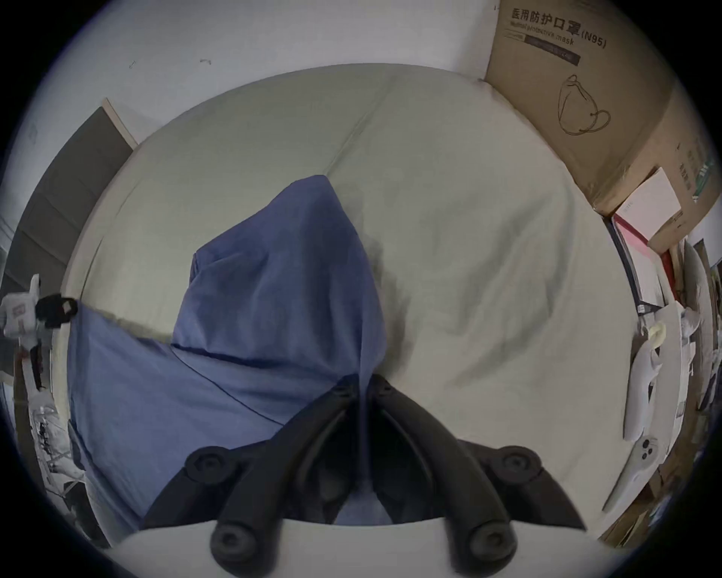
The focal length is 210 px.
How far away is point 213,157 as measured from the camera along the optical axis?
0.742ft

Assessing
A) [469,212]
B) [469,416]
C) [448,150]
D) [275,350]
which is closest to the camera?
[469,416]

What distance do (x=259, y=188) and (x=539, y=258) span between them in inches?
10.92

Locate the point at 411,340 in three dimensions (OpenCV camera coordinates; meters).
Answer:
(0.032, 0.032, 0.131)

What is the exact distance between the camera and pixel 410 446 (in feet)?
0.187

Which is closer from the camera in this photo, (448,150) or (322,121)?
(448,150)

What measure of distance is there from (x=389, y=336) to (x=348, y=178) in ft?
0.478

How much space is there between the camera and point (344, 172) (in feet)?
0.609

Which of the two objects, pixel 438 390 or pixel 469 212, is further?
pixel 469 212

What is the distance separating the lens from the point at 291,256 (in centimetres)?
15.0

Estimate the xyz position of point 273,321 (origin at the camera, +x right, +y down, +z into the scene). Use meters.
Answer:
(-0.062, 0.023, 0.143)

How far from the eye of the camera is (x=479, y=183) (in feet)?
0.587

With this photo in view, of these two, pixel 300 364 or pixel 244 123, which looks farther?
pixel 244 123

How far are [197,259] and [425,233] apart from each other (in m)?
0.197

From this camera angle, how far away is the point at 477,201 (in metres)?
0.170

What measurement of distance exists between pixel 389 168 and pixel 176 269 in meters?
0.233

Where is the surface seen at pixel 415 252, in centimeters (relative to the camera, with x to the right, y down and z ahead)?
(4.0, -2.7, 15.2)

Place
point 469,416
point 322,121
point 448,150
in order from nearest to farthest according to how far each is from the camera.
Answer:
point 469,416, point 448,150, point 322,121

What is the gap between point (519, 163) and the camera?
197mm

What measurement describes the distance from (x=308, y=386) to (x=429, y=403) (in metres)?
0.077

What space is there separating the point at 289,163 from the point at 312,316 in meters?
0.172

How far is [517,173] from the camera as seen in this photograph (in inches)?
7.44

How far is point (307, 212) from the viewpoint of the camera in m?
0.154
